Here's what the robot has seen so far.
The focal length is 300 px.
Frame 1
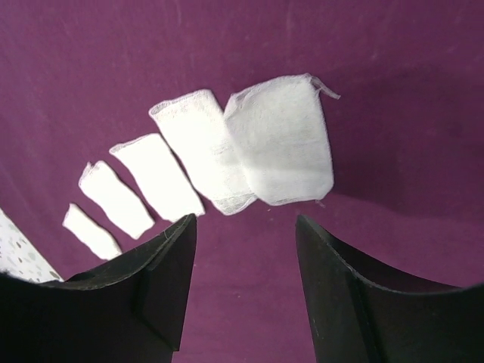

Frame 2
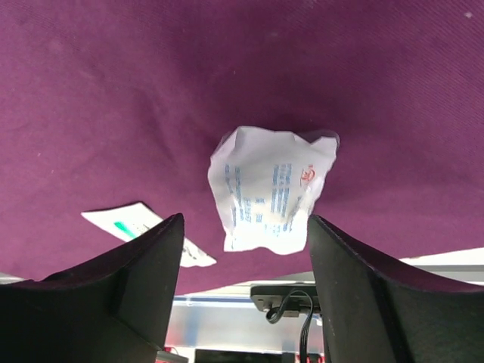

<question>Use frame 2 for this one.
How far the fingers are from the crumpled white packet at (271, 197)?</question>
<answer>2.1 centimeters</answer>
